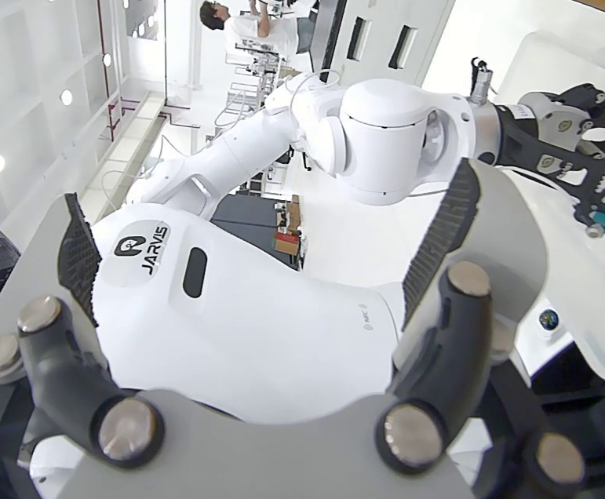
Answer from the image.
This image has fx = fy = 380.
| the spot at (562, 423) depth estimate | 90 cm |
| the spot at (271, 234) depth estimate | 475 cm |
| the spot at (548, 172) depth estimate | 30 cm |
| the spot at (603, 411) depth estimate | 86 cm |
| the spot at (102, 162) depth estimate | 579 cm |
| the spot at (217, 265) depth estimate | 45 cm |
